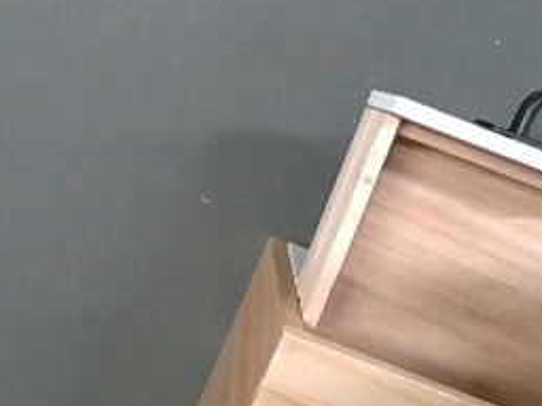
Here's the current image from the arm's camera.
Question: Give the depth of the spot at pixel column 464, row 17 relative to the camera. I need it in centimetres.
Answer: Seen from the camera, the spot at pixel column 464, row 17 lies at a depth of 59.2 centimetres.

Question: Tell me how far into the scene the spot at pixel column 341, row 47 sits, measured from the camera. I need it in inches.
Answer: The estimated depth of the spot at pixel column 341, row 47 from the camera is 23.3 inches.

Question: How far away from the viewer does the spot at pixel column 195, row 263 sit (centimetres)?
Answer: Measured from the camera, the spot at pixel column 195, row 263 is 61.9 centimetres away.

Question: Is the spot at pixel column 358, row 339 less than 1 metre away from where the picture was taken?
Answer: Yep.

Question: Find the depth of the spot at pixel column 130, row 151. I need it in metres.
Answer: The estimated depth of the spot at pixel column 130, row 151 from the camera is 0.600 metres.

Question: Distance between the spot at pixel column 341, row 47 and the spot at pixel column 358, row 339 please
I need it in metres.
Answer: The straight-line distance between the spot at pixel column 341, row 47 and the spot at pixel column 358, row 339 is 0.215 metres.

